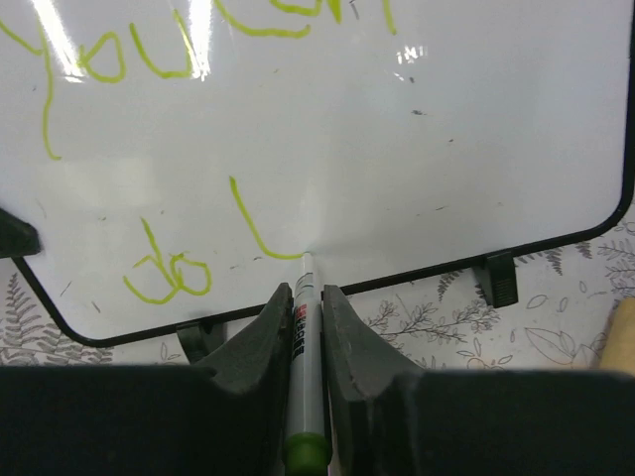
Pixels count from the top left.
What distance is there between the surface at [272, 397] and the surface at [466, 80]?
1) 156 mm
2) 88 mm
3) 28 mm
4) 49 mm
1) 156 mm
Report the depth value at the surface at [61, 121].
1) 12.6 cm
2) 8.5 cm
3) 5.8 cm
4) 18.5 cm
4) 18.5 cm
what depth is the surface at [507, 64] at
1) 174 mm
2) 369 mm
1) 174 mm
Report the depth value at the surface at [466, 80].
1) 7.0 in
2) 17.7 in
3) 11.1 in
1) 7.0 in
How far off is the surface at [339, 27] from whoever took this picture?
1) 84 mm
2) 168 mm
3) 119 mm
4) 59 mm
2) 168 mm
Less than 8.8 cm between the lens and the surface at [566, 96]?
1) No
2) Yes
1) No
